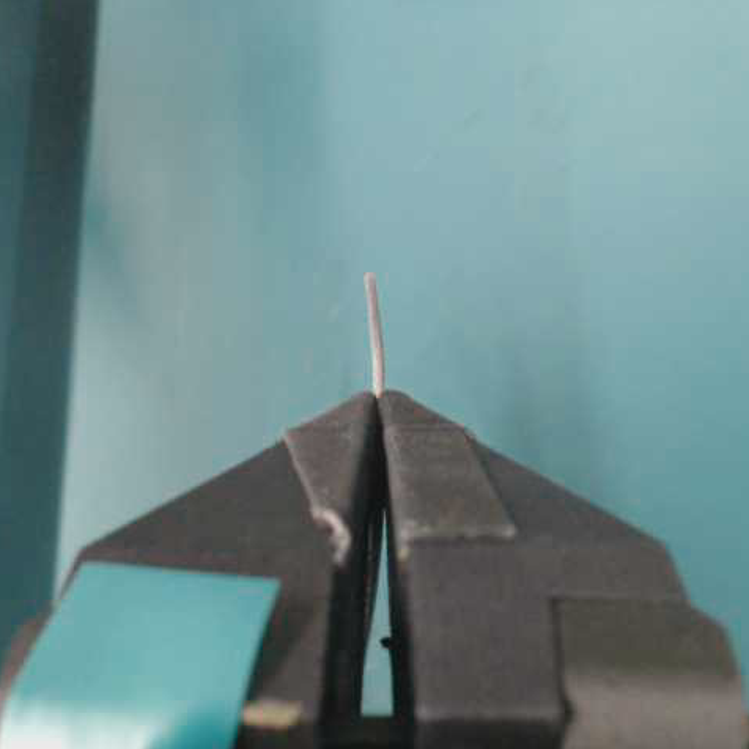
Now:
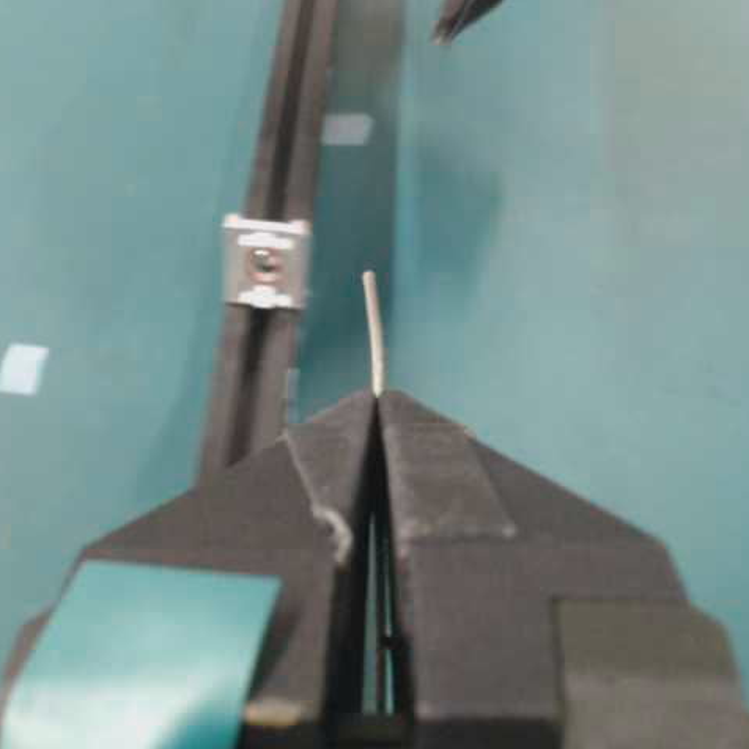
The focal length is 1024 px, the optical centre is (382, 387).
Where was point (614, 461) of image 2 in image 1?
[379, 250]
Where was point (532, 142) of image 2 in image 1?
out of view
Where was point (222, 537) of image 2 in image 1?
on the gripper
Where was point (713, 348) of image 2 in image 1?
[539, 45]
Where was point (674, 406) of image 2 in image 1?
[472, 149]
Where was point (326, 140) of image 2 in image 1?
out of view
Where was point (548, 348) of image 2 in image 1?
[302, 87]
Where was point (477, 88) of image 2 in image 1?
out of view
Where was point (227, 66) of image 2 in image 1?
out of view
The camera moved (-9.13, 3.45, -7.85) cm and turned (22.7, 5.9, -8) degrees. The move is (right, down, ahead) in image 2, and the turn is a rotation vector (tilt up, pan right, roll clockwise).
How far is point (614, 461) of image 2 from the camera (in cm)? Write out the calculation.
In image 1: (379, 250)
Lens distortion: small
Without the rotation = (379, 250) rotated by (-22.7, -5.9, 8) degrees = (261, 656)
Disparity in x = 261 - 614 = -353 px
Pixels from centre = 261 - 382 = -121 px
Depth = (focal length · move right - pixels from centre · move ahead) / disparity = (1024 · (-9.13) - (-121) · (-7.85)) / (-353) = (-9349.12 - 949.85) / (-353) = -10298.97 / (-353) = 29.2 cm
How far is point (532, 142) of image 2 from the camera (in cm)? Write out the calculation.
In image 1: out of view, so can't triangulate
Depth ≈ 38.7 cm
